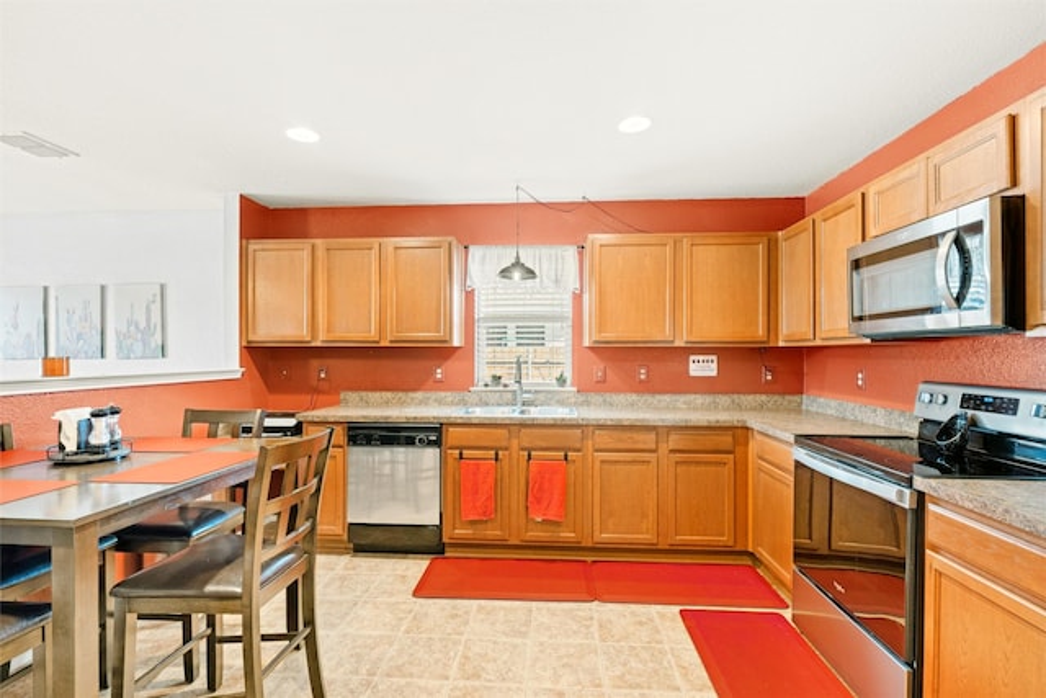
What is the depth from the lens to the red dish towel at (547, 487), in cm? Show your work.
Opposite edges: (547, 459), (547, 522)
Actual size across the line of sight: about 40.0 cm
Size in the image = 522 - 459 = 63 px
Focal length: about 490 px
Distance from the camera = focal length * actual size / size in the image = 490 * 40.0 / 63 = 311.1 cm
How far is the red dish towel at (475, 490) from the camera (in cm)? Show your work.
Opposite edges: (477, 459), (477, 521)
Actual size across the line of sight: about 40.5 cm
Size in the image = 521 - 459 = 62 px
Distance from the camera = focal length * actual size / size in the image = 490 * 40.5 / 62 = 320.1 cm
